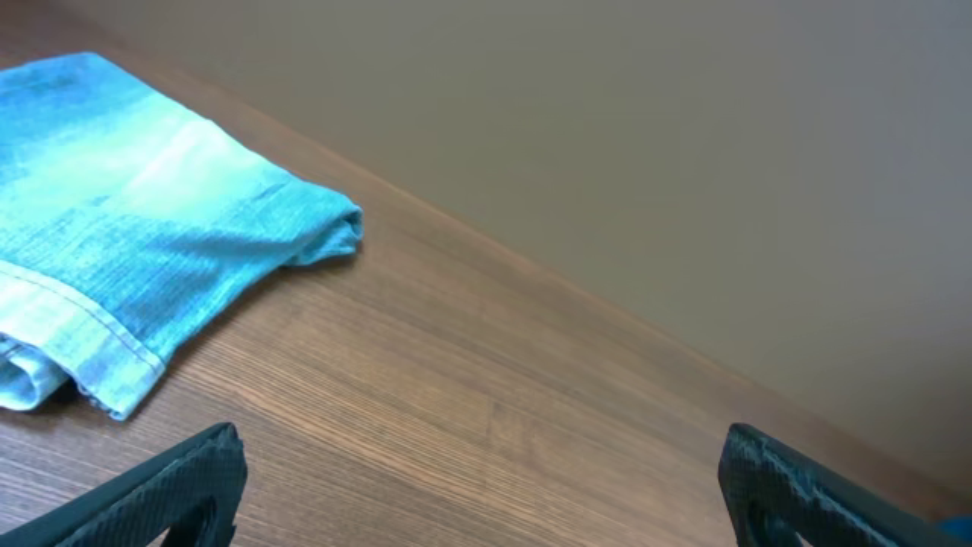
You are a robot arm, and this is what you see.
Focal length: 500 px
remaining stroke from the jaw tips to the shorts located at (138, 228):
18.8 centimeters.
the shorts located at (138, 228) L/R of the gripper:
Left.
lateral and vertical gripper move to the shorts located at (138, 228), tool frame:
Left 19.7 centimeters; down 2.6 centimeters.
